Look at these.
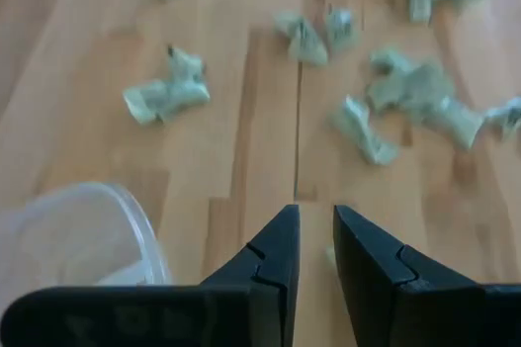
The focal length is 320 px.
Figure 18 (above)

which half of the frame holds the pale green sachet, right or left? right
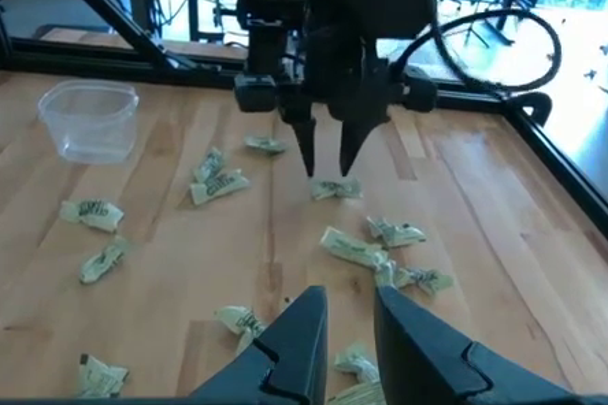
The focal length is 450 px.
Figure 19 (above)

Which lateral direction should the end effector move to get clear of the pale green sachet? right
